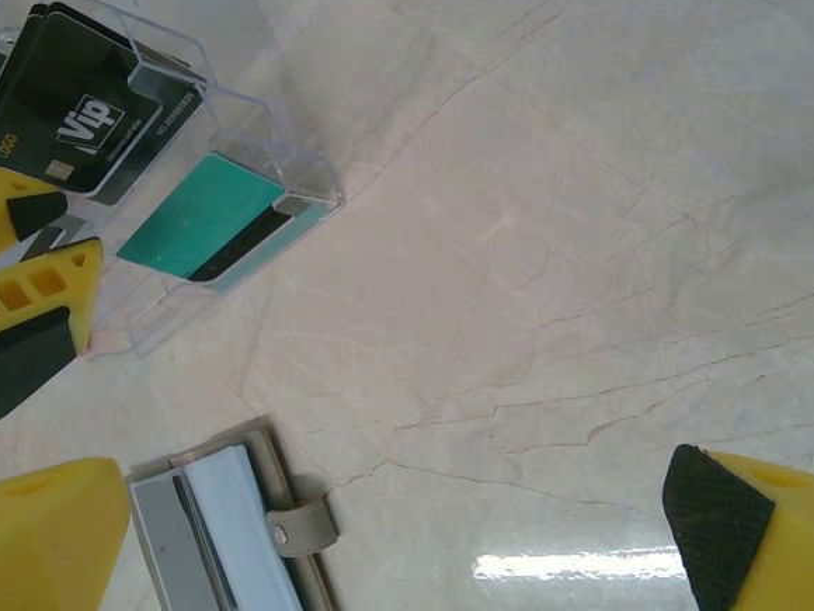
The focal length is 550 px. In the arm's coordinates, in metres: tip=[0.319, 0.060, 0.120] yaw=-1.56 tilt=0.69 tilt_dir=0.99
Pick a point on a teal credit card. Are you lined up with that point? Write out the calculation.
Teal credit card: pixel (207, 229)
Where the gripper would land, going straight down: (586, 351)
Offset right in the image ≈ -0.152 m
Offset up in the image ≈ 0.042 m
Image right, in the arm's axes = (cos(yaw), sin(yaw)) = (cos(-1.56), sin(-1.56)) = (0.011, -1.000)
Image up, in the arm's axes = (-sin(yaw), cos(yaw)) = (1.000, 0.011)
Move = offset right × image right + offset up × image up = -0.152 × (0.011, -1.000) + 0.042 × (1.000, 0.011) = (0.040, 0.152) m
New position = tip + move = (0.319, 0.060) + (0.040, 0.152) = (0.359, 0.212) m
Length of the move = √(0.040² + 0.152²) = 0.157 m
Lined up (within 0.02 m)? 0.157 ≥ 0.02, so no
